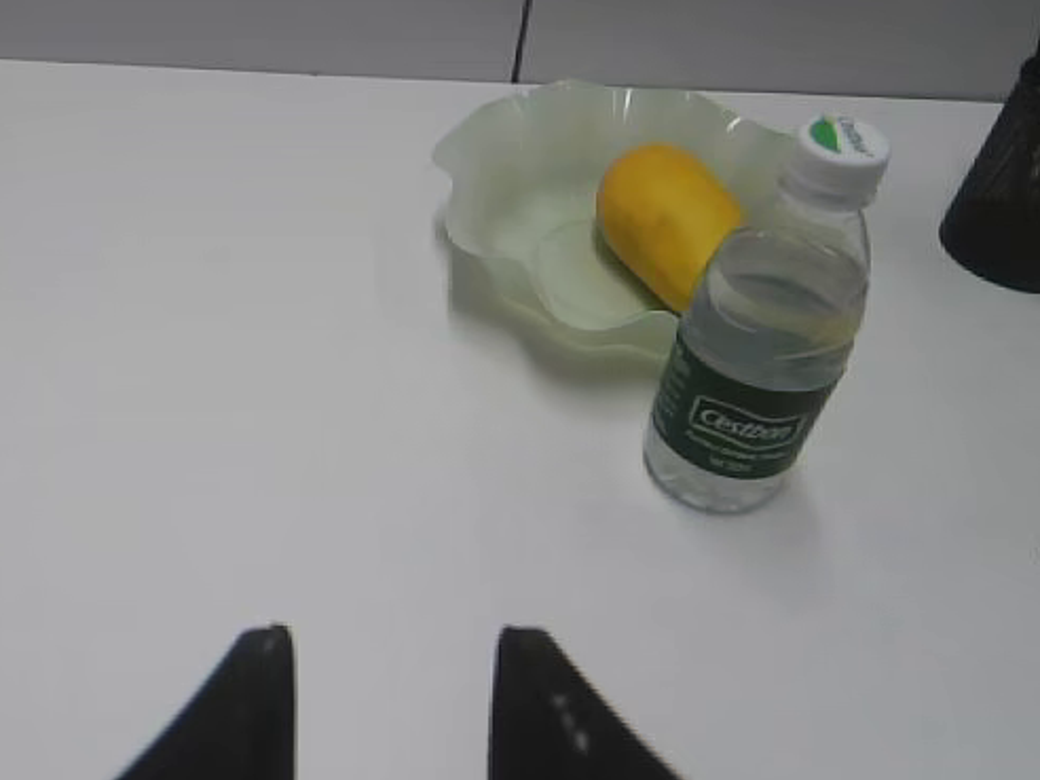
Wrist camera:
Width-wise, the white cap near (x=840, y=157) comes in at 29 mm.
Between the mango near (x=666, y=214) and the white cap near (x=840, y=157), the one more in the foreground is the white cap.
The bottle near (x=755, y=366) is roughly 59 mm across.
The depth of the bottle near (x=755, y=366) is 393 mm.
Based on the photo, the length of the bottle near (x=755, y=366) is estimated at 171 mm.
